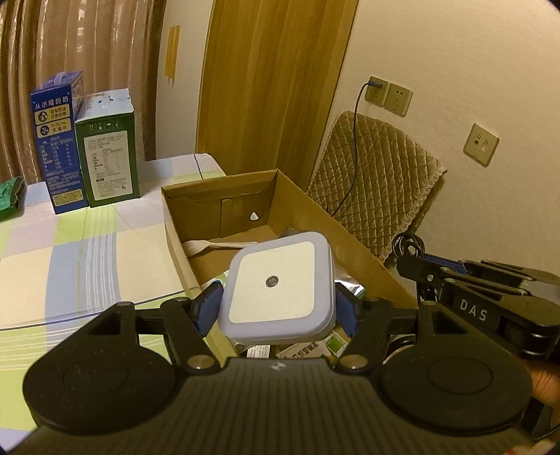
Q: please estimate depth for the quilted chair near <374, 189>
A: 75.5 cm
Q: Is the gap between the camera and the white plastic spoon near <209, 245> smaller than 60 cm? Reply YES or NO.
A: YES
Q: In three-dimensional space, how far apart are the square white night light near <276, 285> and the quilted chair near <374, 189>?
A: 70.1 cm
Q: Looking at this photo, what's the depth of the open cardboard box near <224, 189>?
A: 42.1 cm
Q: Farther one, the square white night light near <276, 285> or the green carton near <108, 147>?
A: the green carton
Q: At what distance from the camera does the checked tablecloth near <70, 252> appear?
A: 36.9 cm
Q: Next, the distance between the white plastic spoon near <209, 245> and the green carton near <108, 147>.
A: 28.6 cm
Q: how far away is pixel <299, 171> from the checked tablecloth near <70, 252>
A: 85.6 cm
